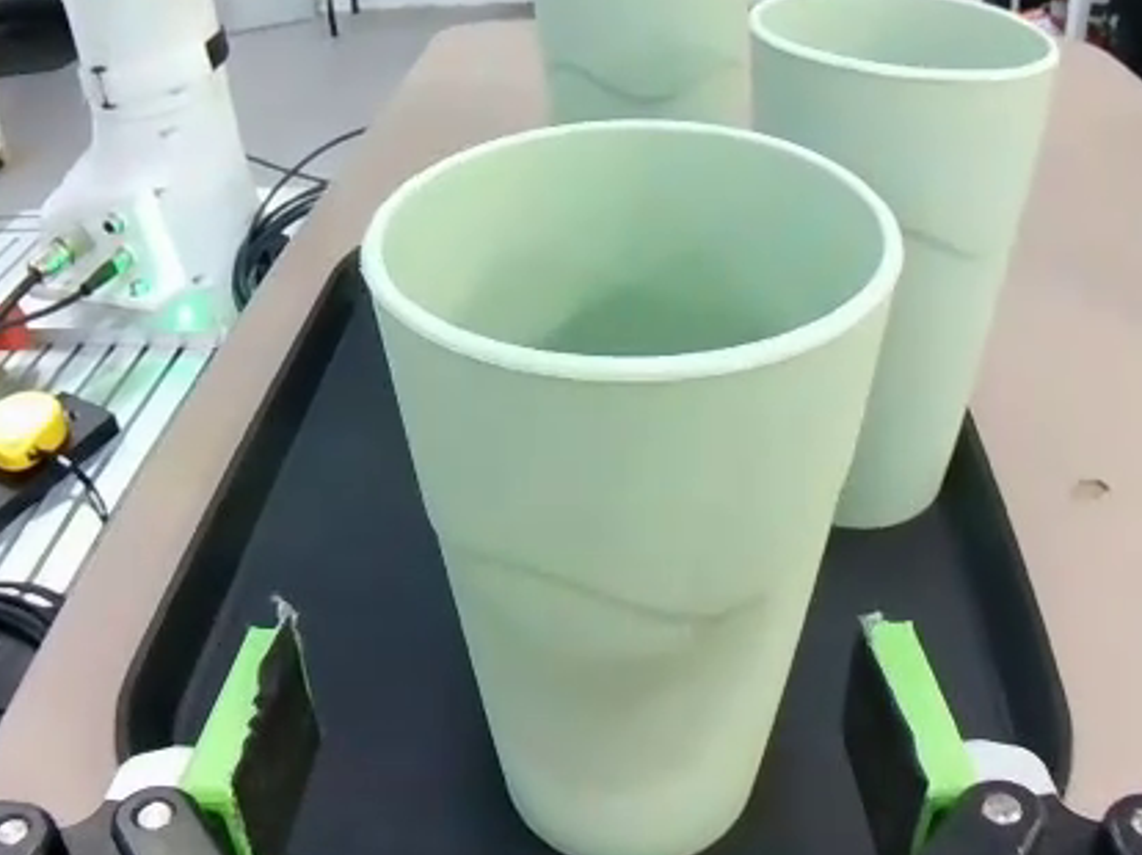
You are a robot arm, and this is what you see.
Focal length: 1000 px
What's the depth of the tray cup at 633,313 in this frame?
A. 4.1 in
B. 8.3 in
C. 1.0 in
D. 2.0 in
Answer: B.
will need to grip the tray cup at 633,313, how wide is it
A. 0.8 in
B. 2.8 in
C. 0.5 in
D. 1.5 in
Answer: B.
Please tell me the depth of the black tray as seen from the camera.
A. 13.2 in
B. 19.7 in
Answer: A.
